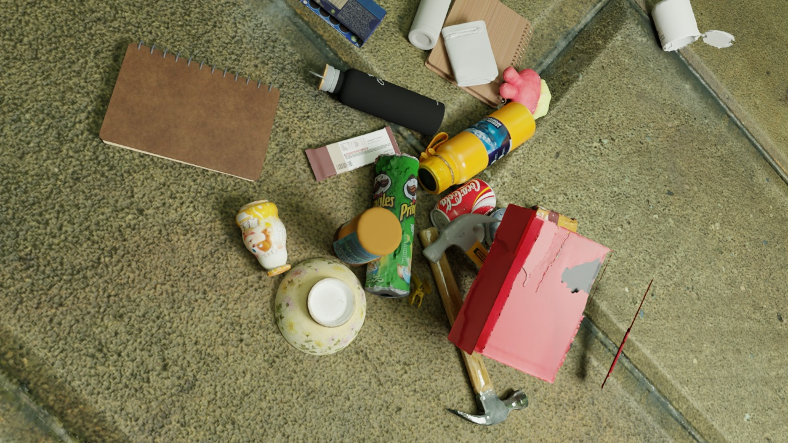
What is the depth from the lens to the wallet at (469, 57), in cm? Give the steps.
Opposite edges: (462, 23), (479, 85)
True span across the line of sight ≈ 11.7 cm
Span in pixels = sqrt((479 - 462)^2 + (85 - 23)^2) = 64 px
Focal length ≈ 560 px
Depth = focal length * true span / span in pixels = 560 * 11.7 / 64 = 102.4 cm
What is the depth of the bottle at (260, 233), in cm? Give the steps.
Opposite edges: (251, 202), (278, 274)
True span across the line of sight ≈ 11.3 cm
Span in pixels = sqrt((278 - 251)^2 + (274 - 202)^2) = 77 px
Depth = focal length * true span / span in pixels = 560 * 11.3 / 77 = 82.2 cm
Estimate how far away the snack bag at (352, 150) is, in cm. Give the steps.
Opposite edges: (311, 166), (394, 137)
True span across the line of sight ≈ 14.5 cm
Span in pixels = sqrt((394 - 311)^2 + (166 - 137)^2) = 88 px
Depth = focal length * true span / span in pixels = 560 * 14.5 / 88 = 92.3 cm
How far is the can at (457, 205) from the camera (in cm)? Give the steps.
Opposite edges: (430, 215), (494, 192)
True span across the line of sight ≈ 11.5 cm
Span in pixels = sqrt((494 - 430)^2 + (215 - 192)^2) = 68 px
Depth = focal length * true span / span in pixels = 560 * 11.5 / 68 = 94.7 cm
